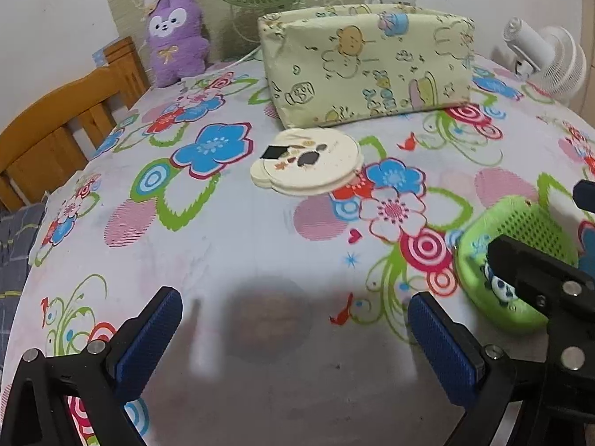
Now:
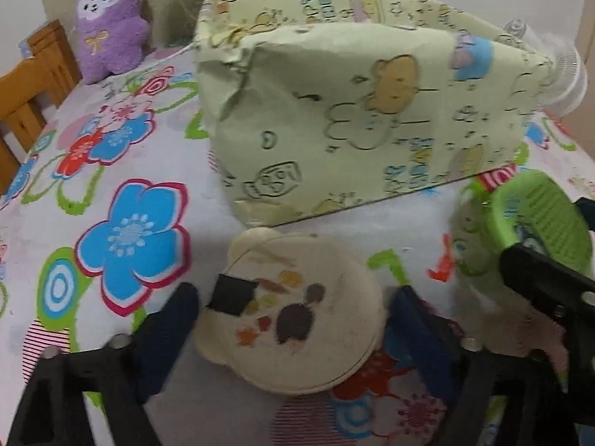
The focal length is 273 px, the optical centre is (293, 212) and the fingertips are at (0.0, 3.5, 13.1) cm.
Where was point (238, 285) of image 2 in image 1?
[278, 148]
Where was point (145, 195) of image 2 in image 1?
[222, 129]
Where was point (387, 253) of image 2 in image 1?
[370, 138]
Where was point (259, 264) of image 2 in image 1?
[291, 140]
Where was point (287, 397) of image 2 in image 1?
[304, 199]
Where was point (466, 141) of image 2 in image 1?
[413, 74]
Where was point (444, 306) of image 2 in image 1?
[408, 161]
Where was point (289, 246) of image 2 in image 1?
[308, 132]
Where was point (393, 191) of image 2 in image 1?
[374, 109]
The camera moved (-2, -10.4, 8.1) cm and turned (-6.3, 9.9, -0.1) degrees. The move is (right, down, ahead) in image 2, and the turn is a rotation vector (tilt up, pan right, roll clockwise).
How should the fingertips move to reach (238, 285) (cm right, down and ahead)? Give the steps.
Match in image 1: (278, 148)
Lens distortion: small
Corrected for the turn = (278, 148) rotated by (6.3, -9.9, 0.1) degrees = (229, 113)
Parallax in y = 113 − 285 = -172 px
Pixels from centre = 113 − 212 = -99 px
Depth = (focal length × move down − pixels from centre × move ahead) ÷ parallax = (273 × (-10.4) − (-99) × 8.1) ÷ (-172) = (-2839.2 − (-801.9)) ÷ (-172) = -2037.3 ÷ (-172) = 11.8 cm
Right of the camera ≈ -2.5 cm
Down from the camera ≈ 3.3 cm
Offset = (right, down, depth) − fingertips = (-2.5, 3.3, 11.8) − (0.0, 3.5, 13.1) = (-2.5, -0.2, -1.3) cm
If I closed now, would that point be between the fingertips? maybe
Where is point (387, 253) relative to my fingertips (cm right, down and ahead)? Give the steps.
Match in image 1: (370, 138)
Lens distortion: small
Corrected for the turn = (370, 138) rotated by (6.3, -9.9, 0.1) degrees = (323, 108)
Parallax in y = 108 − 253 = -145 px
Pixels from centre = 108 − 212 = -104 px
Depth = (focal length × move down − pixels from centre × move ahead) ÷ parallax = (273 × (-10.4) − (-104) × 8.1) ÷ (-145) = (-2839.2 − (-842.4)) ÷ (-145) = -1996.8 ÷ (-145) = 13.8 cm
Right of the camera ≈ 5.0 cm
Down from the camera ≈ 2.2 cm
Offset = (right, down, depth) − fingertips = (5.0, 2.2, 13.8) − (0.0, 3.5, 13.1) = (5.0, -1.3, 0.7) cm
If I closed now, would that point be between the fingertips? no
